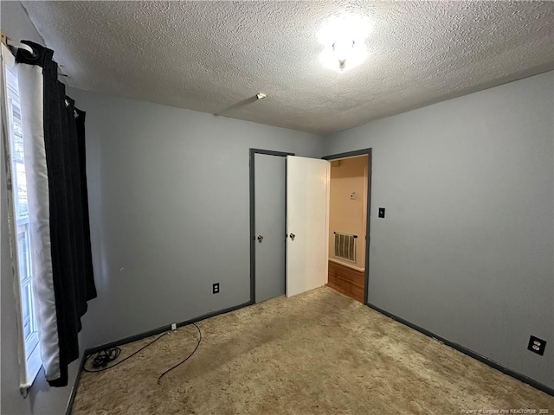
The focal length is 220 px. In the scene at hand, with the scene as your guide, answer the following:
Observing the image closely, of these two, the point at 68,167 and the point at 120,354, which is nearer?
the point at 68,167

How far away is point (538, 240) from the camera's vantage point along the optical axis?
5.54 ft

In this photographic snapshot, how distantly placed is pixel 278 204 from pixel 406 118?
1816mm

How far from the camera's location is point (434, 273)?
7.48 feet

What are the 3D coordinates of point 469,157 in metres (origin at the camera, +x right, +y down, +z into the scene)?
(1.75, -0.45, 2.01)

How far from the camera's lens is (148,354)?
6.70 ft

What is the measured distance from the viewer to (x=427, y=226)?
2326 mm

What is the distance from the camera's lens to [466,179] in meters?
2.04

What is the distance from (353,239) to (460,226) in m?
2.29

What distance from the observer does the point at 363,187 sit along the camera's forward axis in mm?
4148

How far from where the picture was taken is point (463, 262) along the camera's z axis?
2080 mm

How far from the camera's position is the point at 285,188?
3141 mm

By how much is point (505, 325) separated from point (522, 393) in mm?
457

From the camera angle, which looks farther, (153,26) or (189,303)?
(189,303)

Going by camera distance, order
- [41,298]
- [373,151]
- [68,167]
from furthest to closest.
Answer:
1. [373,151]
2. [68,167]
3. [41,298]

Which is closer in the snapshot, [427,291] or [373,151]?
[427,291]

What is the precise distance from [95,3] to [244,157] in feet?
5.97

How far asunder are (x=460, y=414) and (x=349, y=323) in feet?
3.68

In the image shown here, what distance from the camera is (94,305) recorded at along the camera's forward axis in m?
2.04

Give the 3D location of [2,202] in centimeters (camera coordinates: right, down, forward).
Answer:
(-107, -2, 87)

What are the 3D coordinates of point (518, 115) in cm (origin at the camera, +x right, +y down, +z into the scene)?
(190, -73, 175)

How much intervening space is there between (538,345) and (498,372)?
0.39 meters

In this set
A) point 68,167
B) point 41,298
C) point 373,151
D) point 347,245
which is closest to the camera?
point 41,298
